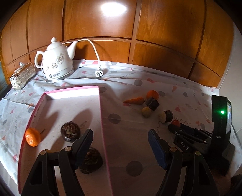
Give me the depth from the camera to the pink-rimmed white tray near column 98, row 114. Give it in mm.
About 218 millimetres from the camera.
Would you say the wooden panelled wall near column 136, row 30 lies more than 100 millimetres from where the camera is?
yes
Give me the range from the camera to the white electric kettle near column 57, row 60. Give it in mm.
277 millimetres from the camera.
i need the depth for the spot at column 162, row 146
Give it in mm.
That's 74 millimetres.
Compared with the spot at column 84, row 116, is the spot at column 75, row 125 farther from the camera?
no
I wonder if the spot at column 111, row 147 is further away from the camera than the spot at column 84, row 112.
no
